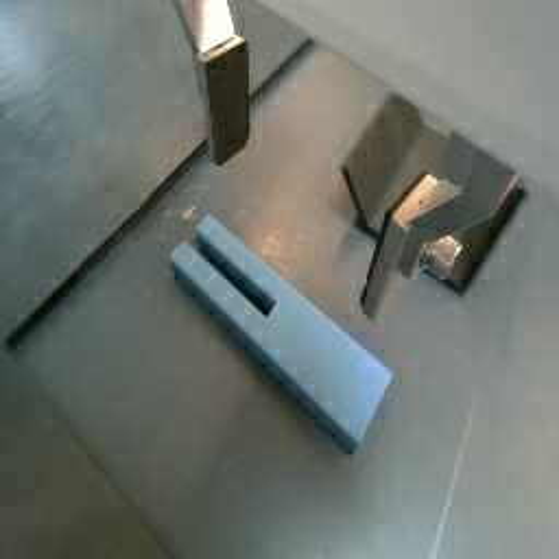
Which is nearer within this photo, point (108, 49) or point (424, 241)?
point (424, 241)

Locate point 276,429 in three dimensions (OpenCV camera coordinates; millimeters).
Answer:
(2, 64, 198)

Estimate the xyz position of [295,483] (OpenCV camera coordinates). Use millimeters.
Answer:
(12, 82, 185)

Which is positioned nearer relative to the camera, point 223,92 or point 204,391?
point 223,92

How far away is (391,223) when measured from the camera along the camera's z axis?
3.94 inches

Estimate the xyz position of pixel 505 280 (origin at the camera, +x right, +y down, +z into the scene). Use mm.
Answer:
(171, -1, 249)

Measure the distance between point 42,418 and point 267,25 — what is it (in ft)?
1.062

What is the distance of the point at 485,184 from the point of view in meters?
0.080

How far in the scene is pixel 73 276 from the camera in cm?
23.3

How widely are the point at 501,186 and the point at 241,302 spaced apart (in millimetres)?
160

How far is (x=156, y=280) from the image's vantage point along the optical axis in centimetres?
24.2

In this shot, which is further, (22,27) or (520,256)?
(520,256)

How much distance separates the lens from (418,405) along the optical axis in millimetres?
206

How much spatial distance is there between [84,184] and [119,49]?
0.279 feet

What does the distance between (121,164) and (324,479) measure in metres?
0.214

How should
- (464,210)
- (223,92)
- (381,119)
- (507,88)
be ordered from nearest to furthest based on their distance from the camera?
(507,88)
(464,210)
(223,92)
(381,119)

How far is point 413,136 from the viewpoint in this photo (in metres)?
0.305

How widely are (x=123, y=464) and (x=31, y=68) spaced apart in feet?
0.654

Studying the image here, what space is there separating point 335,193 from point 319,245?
46 millimetres

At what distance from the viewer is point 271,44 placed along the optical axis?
0.349 metres

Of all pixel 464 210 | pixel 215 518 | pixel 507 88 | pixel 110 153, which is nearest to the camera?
pixel 507 88

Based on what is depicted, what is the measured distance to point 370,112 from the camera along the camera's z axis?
0.338 metres

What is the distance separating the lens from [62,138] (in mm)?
231
